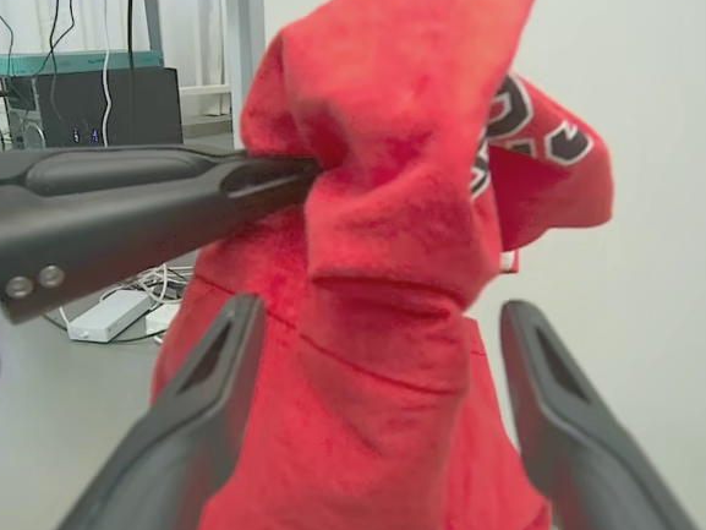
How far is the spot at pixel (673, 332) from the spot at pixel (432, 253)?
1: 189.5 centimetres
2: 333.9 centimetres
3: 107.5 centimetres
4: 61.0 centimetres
4
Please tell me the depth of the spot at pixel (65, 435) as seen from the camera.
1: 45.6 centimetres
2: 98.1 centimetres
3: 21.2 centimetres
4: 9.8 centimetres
2
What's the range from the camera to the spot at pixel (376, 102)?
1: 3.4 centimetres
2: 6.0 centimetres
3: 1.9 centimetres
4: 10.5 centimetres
4
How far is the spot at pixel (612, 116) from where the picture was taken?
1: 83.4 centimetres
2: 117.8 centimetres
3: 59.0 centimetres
3
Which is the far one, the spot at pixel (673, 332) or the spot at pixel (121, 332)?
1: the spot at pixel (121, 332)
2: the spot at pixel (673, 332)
1
